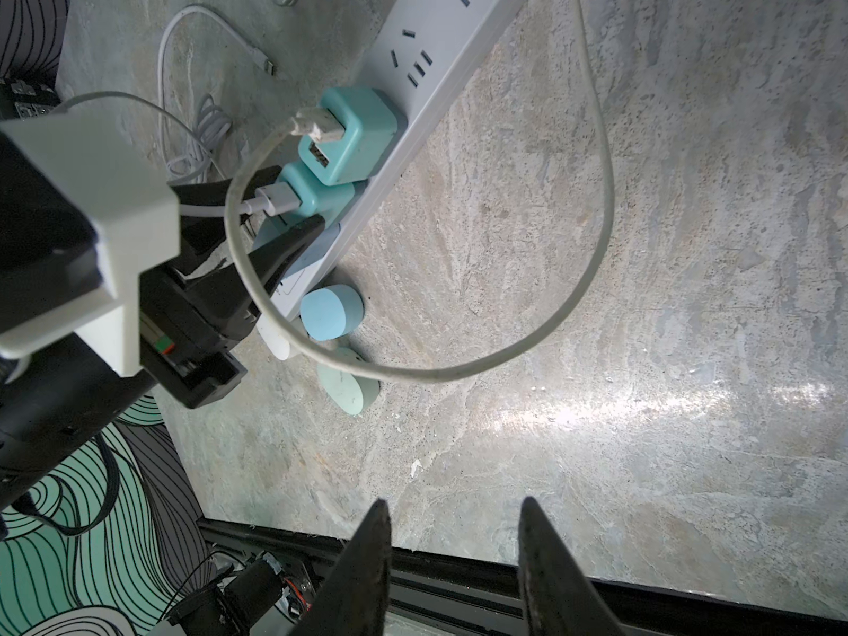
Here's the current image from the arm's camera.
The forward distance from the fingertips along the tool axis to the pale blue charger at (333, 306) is 20 cm.
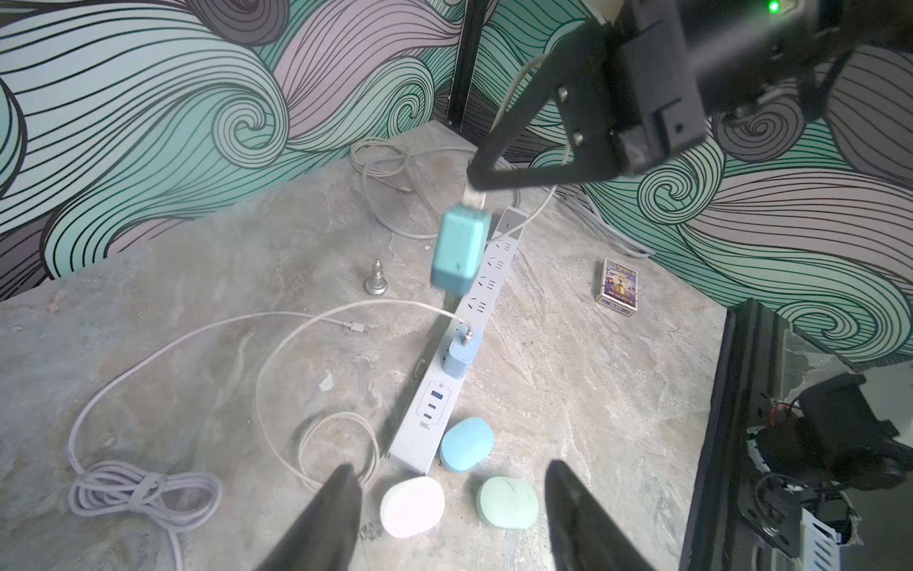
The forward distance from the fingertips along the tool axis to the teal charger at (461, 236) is 11 cm.
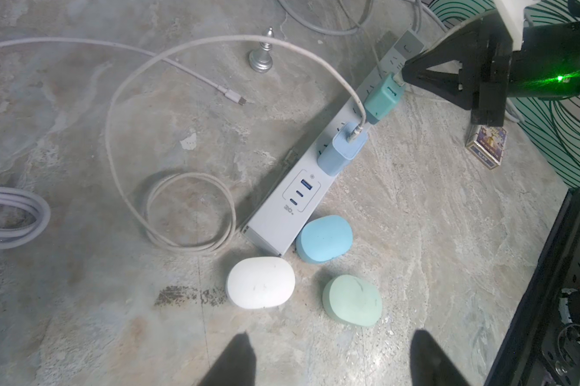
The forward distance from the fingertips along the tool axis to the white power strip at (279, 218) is 17 cm.
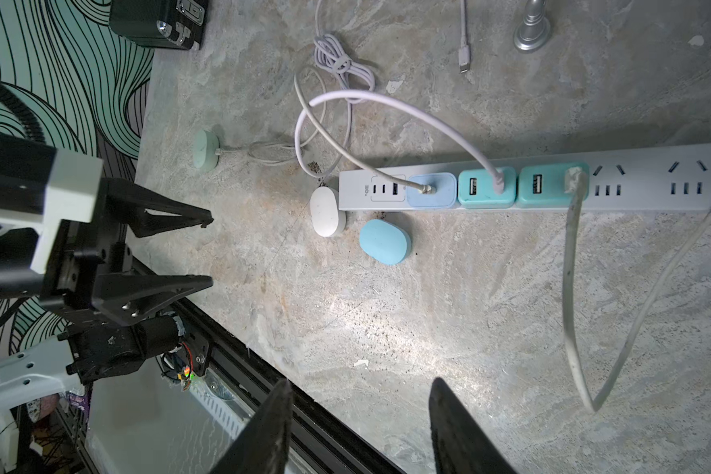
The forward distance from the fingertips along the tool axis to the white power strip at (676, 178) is 13 cm.
